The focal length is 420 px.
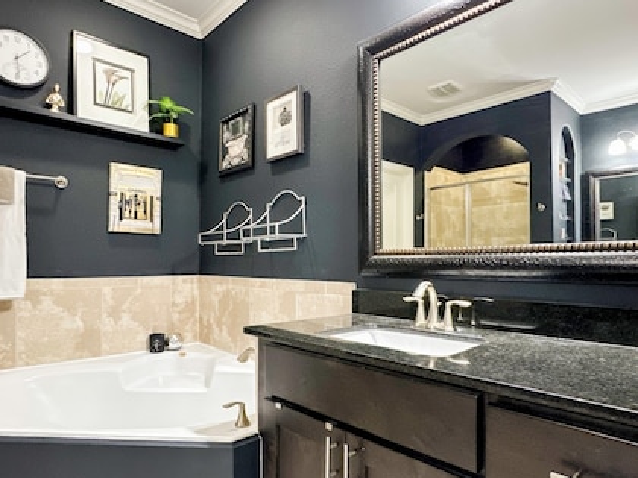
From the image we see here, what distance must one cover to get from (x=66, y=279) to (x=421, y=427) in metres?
2.14

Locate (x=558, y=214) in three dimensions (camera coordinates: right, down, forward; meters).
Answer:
(0.70, -0.07, 1.24)

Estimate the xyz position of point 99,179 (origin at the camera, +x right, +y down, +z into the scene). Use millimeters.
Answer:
(-1270, -333, 2459)

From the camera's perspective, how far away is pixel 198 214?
2.86 meters

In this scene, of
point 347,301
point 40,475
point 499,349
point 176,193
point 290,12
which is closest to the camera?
point 499,349

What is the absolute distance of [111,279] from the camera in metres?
2.44

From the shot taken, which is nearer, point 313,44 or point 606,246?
point 606,246

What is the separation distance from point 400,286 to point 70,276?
1813 millimetres

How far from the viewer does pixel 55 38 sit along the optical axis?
2.36 meters

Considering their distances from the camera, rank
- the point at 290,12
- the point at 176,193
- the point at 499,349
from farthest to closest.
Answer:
1. the point at 176,193
2. the point at 290,12
3. the point at 499,349

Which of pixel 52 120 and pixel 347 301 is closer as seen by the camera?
pixel 347 301

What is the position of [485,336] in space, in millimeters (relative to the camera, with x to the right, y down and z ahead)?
(506, 300, 1270)

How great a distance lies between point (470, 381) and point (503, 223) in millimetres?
715

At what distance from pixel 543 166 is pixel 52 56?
2.49 metres

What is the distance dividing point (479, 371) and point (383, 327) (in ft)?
2.14

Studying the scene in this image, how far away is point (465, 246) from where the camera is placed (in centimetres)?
146

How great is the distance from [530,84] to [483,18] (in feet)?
0.94

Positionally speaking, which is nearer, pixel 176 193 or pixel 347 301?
pixel 347 301

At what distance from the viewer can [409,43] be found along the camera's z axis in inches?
64.8

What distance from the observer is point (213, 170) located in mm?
2760

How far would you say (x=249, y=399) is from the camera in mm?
1958

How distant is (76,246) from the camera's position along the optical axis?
235 centimetres

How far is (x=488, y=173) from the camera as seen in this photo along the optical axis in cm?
144
